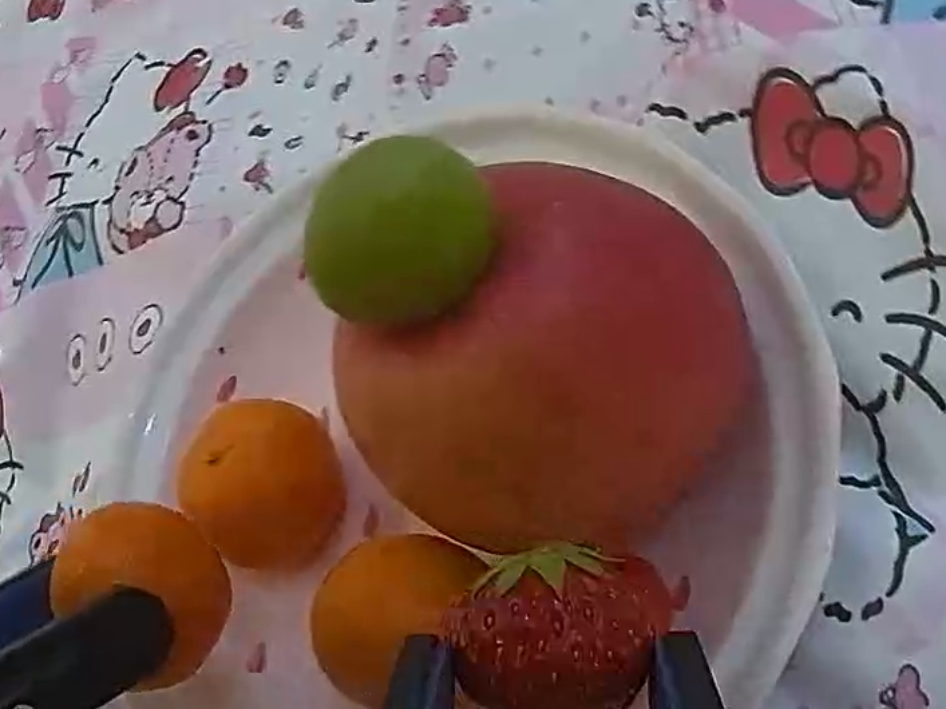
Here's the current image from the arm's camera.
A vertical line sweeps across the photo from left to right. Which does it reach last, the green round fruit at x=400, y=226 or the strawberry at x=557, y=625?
the strawberry

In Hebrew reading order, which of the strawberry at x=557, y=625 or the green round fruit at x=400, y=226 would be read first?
the strawberry

